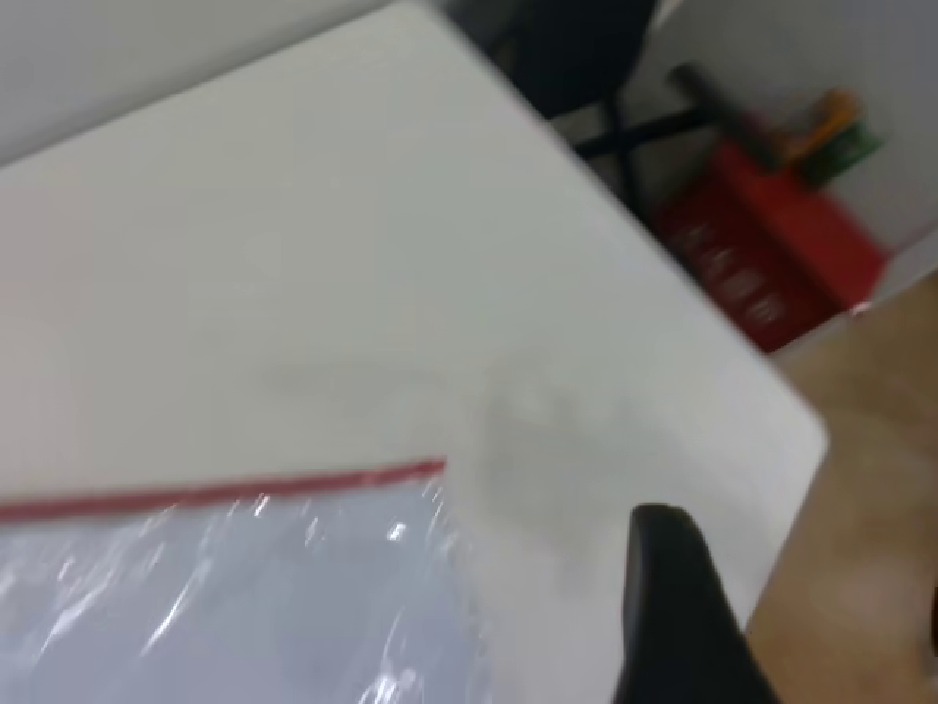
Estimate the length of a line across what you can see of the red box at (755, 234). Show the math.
True size ≈ 36.1 cm
Edges: (699, 178), (836, 315)
Size in the image = √((836 − 699)² + (315 − 178)²) = 194 px
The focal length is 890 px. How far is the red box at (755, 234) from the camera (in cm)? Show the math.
Distance = focal length × true size / size in the image = 890 × 36.1 / 194 = 165.6 cm
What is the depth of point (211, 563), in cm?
53.1
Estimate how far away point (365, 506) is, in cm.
60.0
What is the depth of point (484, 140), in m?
0.851
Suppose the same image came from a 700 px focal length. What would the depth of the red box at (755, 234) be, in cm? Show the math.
Distance = focal length × true size / size in the image = 700 × 36.1 / 194 = 130.3 cm
